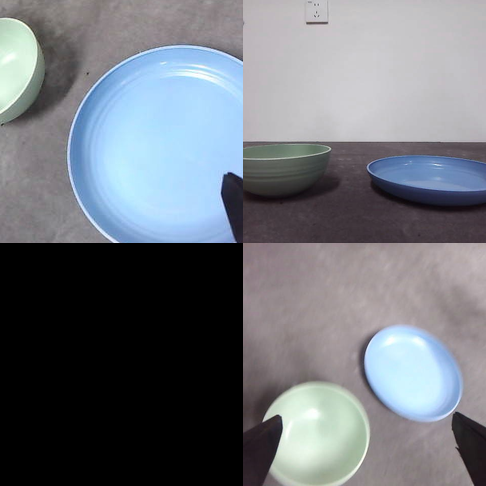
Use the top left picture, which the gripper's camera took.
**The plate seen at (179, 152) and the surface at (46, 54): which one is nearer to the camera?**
It's the plate seen at (179, 152).

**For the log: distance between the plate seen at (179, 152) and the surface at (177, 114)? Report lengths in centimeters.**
Approximately 3.8 cm.

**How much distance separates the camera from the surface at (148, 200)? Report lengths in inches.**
I'd say 13.4 in.

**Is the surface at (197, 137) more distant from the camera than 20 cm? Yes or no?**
Yes

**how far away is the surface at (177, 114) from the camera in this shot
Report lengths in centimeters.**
About 36.2 cm.

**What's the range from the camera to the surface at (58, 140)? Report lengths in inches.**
Maybe 15.7 in.

